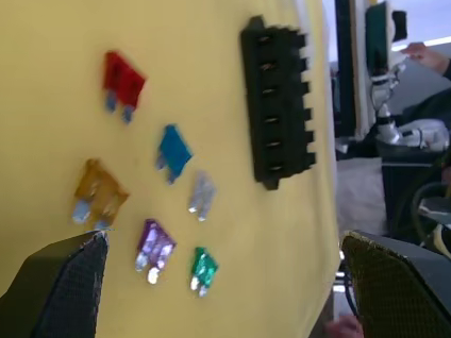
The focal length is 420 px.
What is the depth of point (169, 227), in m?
0.166
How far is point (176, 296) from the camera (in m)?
0.167
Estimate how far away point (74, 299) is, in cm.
7.9
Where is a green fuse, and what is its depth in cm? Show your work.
Location: (205, 267)
Edges: (200, 295), (207, 253)
Apparent size = sqrt((207 - 200)^2 + (295 - 253)^2) = 43 px
True size ≈ 2.0 cm
Distance from the camera = focal length * true size / apparent size = 420 * 2.0 / 43 = 19.5 cm
